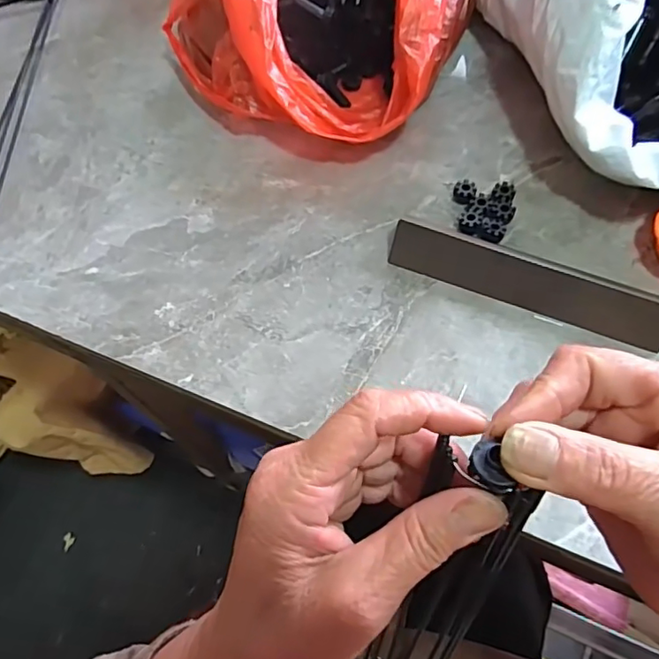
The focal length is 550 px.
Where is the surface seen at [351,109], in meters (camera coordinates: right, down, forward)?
(0.020, -0.205, 0.529)

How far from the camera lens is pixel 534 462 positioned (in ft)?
0.593

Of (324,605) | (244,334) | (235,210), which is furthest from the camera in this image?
(235,210)

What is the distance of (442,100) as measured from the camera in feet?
1.786

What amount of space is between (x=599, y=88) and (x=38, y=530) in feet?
4.096

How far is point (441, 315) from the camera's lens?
1.447 ft

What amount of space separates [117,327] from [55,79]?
0.994 feet

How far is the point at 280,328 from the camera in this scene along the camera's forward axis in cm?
44.0

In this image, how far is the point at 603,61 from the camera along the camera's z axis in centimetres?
43.3

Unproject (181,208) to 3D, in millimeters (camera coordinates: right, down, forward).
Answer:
(-131, -106, 494)

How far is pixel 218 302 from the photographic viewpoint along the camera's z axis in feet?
1.479

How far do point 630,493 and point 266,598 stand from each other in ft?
0.411

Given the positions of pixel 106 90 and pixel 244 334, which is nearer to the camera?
pixel 244 334

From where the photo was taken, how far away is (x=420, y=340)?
0.432 metres

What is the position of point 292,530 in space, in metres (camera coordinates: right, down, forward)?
(-0.012, 0.069, 0.185)

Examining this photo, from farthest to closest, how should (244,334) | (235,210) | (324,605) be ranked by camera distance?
(235,210) > (244,334) > (324,605)

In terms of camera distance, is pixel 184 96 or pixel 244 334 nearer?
pixel 244 334

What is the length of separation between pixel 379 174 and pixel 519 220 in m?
0.129

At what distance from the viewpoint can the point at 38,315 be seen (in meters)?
0.448

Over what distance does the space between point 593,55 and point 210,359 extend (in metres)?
0.372

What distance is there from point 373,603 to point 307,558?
0.027m

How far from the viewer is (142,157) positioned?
0.523m

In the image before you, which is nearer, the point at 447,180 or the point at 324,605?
the point at 324,605
